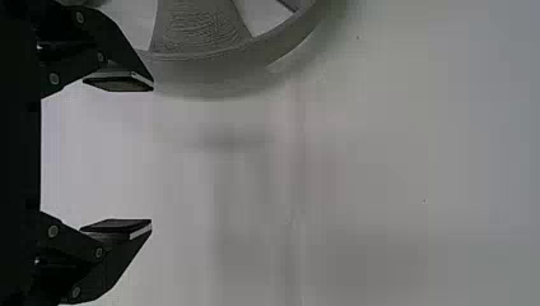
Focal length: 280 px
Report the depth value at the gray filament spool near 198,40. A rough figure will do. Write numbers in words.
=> two hundred twenty-two millimetres
